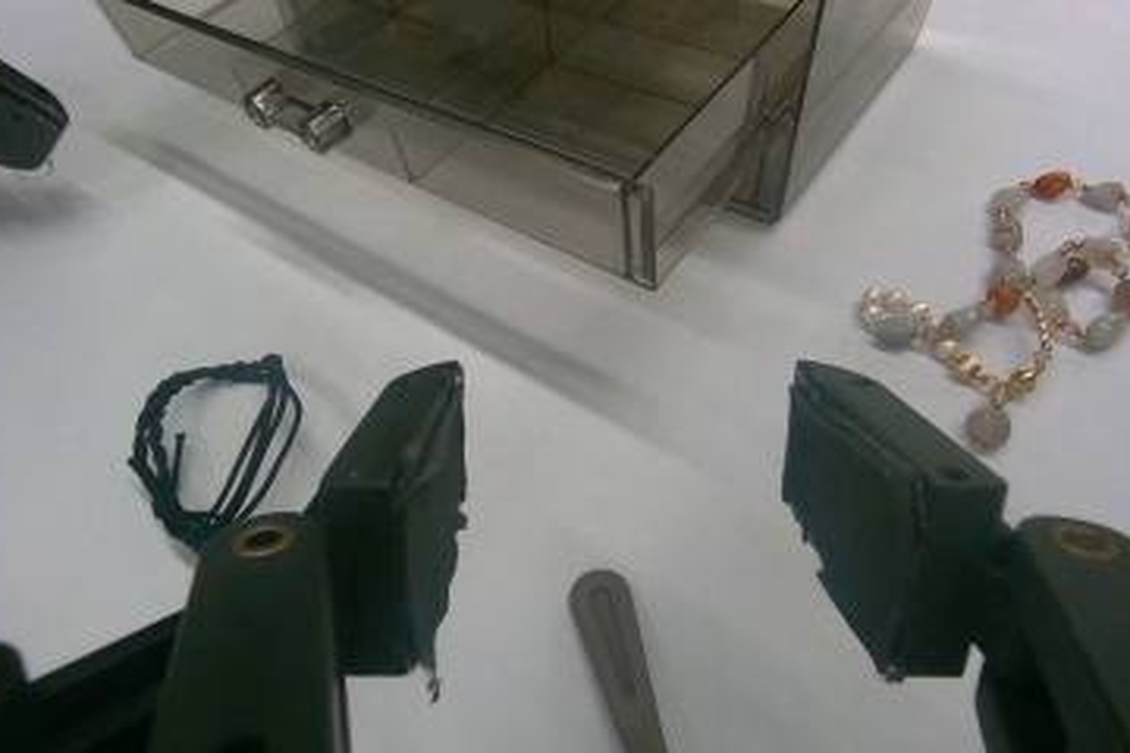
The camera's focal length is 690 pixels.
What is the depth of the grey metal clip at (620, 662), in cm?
14.1
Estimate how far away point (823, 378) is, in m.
0.09
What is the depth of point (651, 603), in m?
0.15
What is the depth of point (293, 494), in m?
0.17
